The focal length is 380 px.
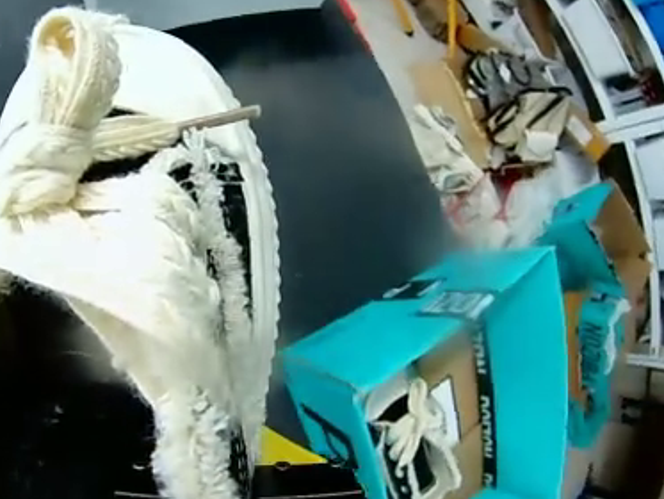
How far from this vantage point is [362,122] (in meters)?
0.454

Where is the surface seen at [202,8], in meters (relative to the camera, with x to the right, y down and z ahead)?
(-0.124, -0.275, 0.340)

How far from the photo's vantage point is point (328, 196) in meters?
0.419

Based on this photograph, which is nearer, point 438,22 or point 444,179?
point 444,179

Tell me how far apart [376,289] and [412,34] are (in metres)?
1.644

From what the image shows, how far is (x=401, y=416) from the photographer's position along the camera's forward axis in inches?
14.10

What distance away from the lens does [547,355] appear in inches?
15.71

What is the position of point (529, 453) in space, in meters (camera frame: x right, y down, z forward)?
(0.308, 0.273, 0.434)

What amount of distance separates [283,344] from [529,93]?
147.0 cm

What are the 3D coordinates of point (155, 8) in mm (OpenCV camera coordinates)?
(-159, -256, 298)

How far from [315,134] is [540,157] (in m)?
1.490

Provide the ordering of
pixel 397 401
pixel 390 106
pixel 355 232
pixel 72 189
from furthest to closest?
pixel 390 106 → pixel 355 232 → pixel 397 401 → pixel 72 189

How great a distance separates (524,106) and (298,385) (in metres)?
1.483

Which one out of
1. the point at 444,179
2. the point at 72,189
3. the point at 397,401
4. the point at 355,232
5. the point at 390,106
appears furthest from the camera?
the point at 444,179

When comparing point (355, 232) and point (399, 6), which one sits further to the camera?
point (399, 6)

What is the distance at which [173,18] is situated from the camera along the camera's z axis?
33.4 cm

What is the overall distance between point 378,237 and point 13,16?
20.70 inches

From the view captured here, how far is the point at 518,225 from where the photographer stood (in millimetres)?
1444

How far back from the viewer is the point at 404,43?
5.147 feet

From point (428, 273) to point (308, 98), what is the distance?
24.9 centimetres

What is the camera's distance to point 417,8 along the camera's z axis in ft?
5.422

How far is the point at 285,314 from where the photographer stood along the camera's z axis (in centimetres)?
38.1

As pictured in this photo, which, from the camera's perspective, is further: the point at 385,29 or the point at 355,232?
the point at 385,29
